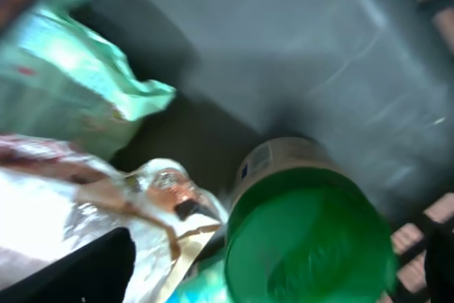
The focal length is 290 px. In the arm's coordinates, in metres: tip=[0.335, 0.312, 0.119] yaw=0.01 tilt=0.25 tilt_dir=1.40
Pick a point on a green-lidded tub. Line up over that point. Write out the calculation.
Green-lidded tub: pixel (310, 243)
Going straight down, the gripper lands at: (262, 230)
Error right in the image ≈ 0.017 m
Error up in the image ≈ -0.004 m
Image right, in the arm's axes = (cos(yaw), sin(yaw)) = (cos(0.01), sin(0.01)) = (1.000, 0.010)
Image up, in the arm's axes = (-sin(yaw), cos(yaw)) = (-0.010, 1.000)
Move = error right · image right + error up · image up = 0.017 · (1.000, 0.010) + (-0.004) · (-0.010, 1.000) = (0.017, -0.004) m
Target = tip + move = (0.335, 0.312) + (0.017, -0.004) = (0.352, 0.308) m
Distance to move = √(0.017² + (-0.004)²) = 0.017 m
Already lined up (within 0.02 m)? 0.017 < 0.02, so yes
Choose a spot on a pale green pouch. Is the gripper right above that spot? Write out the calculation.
Pale green pouch: pixel (59, 68)
Going straight down, the gripper lands at: (262, 230)
Error right in the image ≈ -0.096 m
Error up in the image ≈ 0.058 m
Image right, in the arm's axes = (cos(yaw), sin(yaw)) = (cos(0.01), sin(0.01)) = (1.000, 0.010)
Image up, in the arm's axes = (-sin(yaw), cos(yaw)) = (-0.010, 1.000)
Move = error right · image right + error up · image up = -0.096 · (1.000, 0.010) + 0.058 · (-0.010, 1.000) = (-0.097, 0.057) m
Target = tip + move = (0.335, 0.312) + (-0.097, 0.057) = (0.238, 0.369) m
Distance to move = √((-0.097)² + 0.057²) = 0.113 m
Lined up (within 0.02 m)? 0.113 ≥ 0.02, so no
